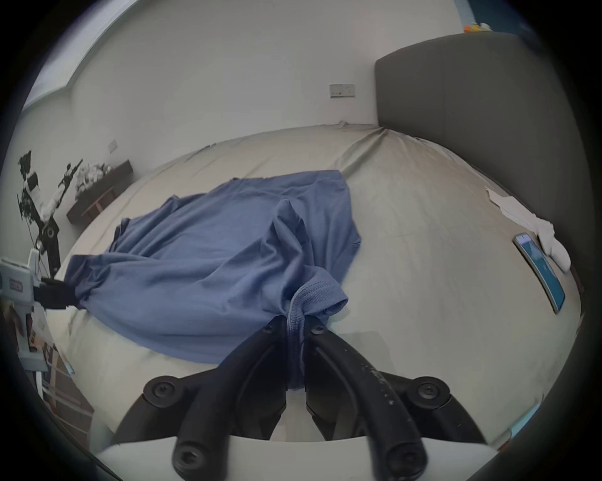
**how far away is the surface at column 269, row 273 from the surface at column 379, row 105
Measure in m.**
1.319

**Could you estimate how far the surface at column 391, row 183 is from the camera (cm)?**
30.5

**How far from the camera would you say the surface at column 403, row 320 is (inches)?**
5.1

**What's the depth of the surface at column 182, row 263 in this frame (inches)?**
7.6

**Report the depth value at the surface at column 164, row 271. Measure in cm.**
18.3

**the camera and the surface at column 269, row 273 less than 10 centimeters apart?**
No

